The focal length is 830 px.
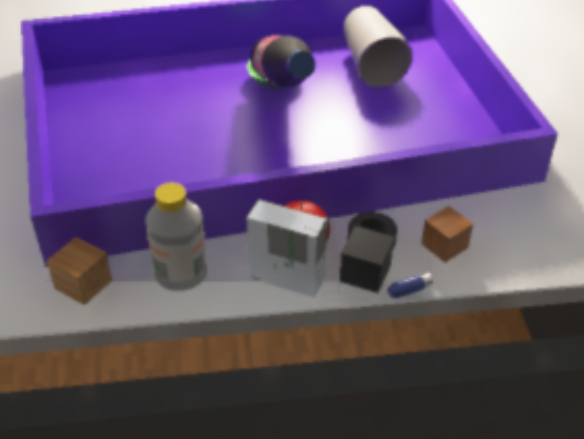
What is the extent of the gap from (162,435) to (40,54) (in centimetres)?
89.6

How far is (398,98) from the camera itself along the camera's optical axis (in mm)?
1144

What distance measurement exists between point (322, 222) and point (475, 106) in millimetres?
405

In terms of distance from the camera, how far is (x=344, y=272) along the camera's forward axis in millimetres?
883

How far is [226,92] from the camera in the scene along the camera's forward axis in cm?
115.2

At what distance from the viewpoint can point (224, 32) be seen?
121.4 centimetres

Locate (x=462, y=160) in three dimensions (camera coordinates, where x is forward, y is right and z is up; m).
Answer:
(0.960, 0.199, 0.068)

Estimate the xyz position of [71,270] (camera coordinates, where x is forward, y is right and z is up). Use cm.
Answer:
(85.0, -22.2, -5.2)

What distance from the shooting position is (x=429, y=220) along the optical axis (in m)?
0.912

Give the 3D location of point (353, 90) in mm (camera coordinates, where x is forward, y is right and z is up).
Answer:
(1158, 86, 180)

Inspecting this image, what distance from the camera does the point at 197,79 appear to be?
3.850 feet

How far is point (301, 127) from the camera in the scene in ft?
3.590

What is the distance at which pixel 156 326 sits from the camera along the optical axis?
2.807 feet

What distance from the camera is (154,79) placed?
117.2 cm
